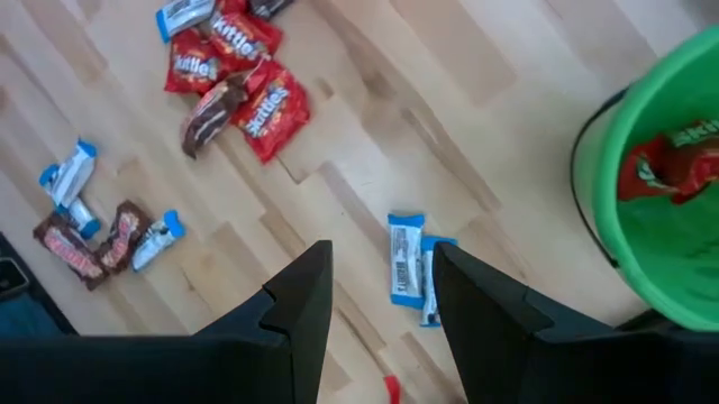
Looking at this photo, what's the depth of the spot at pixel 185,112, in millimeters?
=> 384 millimeters.
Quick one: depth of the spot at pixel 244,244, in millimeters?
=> 392 millimeters.
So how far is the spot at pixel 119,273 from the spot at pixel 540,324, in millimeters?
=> 483 millimeters.
